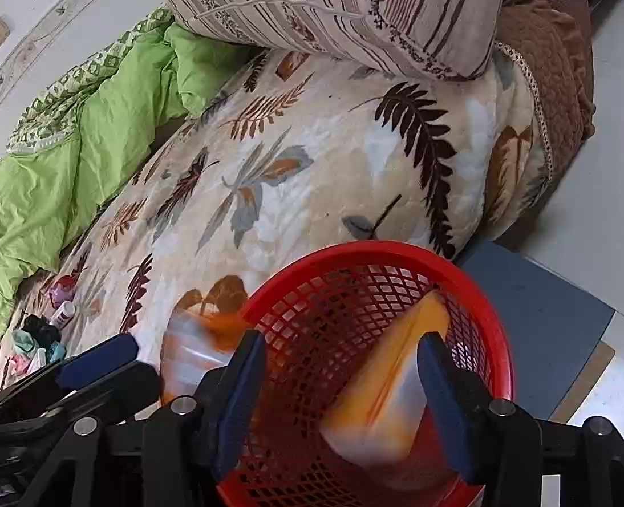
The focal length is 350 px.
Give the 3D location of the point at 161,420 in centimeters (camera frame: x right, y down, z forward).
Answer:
(-3.7, 4.0, 7.2)

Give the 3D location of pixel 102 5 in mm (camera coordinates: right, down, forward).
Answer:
(-695, -781, 762)

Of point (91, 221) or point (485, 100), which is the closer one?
point (485, 100)

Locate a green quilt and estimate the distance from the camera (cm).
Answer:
[79, 149], 72.1 cm

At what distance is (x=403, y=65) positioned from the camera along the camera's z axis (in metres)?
0.31

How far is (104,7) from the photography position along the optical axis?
0.77 m

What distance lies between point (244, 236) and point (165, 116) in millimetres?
621

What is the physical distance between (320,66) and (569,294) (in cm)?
49.0

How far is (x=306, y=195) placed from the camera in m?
0.32

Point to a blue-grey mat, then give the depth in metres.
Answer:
[535,314], 0.306 metres

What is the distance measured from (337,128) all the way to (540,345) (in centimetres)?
31.3

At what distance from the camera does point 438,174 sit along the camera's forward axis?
29.8cm

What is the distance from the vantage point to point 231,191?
1.316 ft

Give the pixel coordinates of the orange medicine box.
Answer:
[393,382]

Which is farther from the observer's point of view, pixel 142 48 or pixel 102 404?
pixel 142 48

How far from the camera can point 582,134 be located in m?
0.37

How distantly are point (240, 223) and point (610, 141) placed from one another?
84.7 centimetres

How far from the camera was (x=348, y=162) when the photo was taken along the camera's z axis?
319 millimetres

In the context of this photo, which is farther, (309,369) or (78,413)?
(309,369)

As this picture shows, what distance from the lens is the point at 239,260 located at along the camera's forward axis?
324 millimetres
